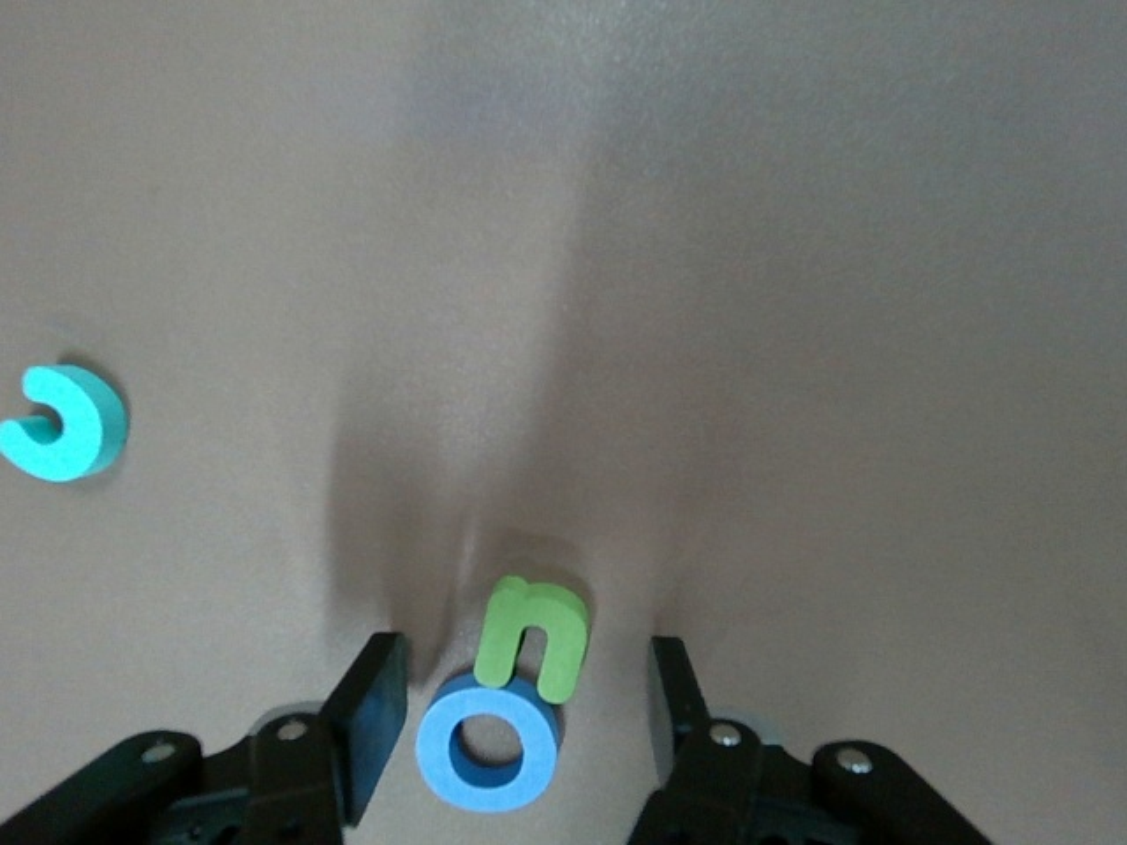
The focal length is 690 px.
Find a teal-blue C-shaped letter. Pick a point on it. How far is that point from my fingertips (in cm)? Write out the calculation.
Where the fingertips would meet: at (526, 688), depth ≈ 16.4 cm
Teal-blue C-shaped letter: at (69, 419), depth ≈ 14.7 cm
Ahead = object depth - fingertip depth = 14.7 - 16.4 = -1.7 cm
Right of the fingertips ≈ -9.8 cm
Down from the fingertips ≈ -6.4 cm
Straight-line distance = √(ahead² + right² + down²) = √((-1.7)² + (-9.8)² + (-6.4)²) = 11.8 cm
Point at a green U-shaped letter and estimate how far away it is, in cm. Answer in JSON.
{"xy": [567, 657], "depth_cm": 15.1}
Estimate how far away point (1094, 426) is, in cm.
14.3
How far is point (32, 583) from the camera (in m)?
0.16
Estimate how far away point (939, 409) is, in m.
0.14
